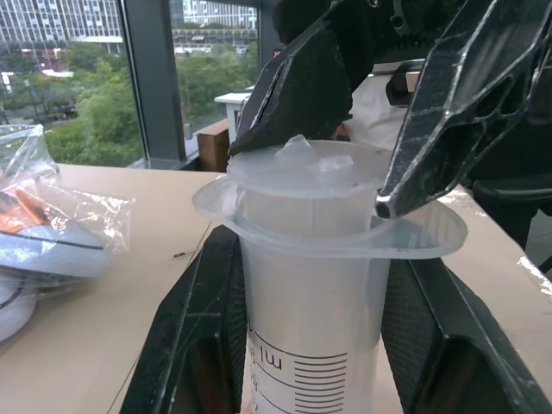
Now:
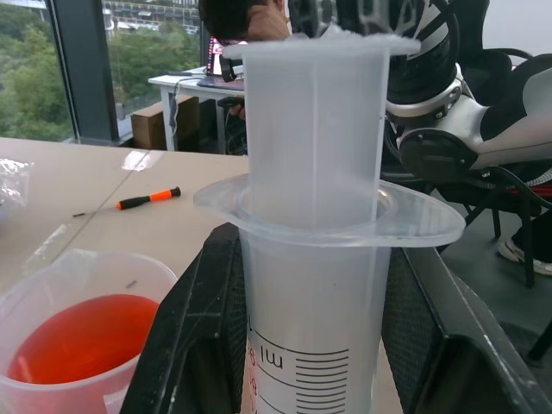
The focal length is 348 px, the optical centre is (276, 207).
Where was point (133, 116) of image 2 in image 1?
[199, 135]
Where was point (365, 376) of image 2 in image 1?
on the gripper
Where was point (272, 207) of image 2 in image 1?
moved
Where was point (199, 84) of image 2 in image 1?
hidden
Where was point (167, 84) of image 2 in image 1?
[234, 102]
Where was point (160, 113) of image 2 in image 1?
[226, 131]
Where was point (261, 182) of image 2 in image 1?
moved
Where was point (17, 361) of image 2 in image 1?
out of view
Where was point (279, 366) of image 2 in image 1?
moved
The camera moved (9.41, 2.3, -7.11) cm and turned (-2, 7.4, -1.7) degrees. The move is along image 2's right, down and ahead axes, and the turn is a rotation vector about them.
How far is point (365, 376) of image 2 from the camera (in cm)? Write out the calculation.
Same point in image 1: it moves with the camera, so can't triangulate
Depth ≈ 8.4 cm
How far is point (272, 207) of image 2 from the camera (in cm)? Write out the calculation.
Same point in image 1: it moved, so can't triangulate
Depth ≈ 7.3 cm
